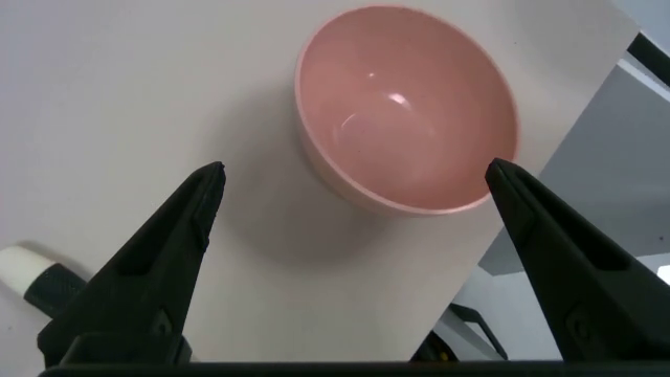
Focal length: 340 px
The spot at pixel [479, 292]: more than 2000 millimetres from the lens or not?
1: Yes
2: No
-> 2
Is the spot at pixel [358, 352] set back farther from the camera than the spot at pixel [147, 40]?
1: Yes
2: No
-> 2
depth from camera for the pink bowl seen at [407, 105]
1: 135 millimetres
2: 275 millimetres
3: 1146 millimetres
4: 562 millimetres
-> 2
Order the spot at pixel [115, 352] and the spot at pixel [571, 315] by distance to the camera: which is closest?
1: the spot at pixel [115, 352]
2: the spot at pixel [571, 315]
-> 1
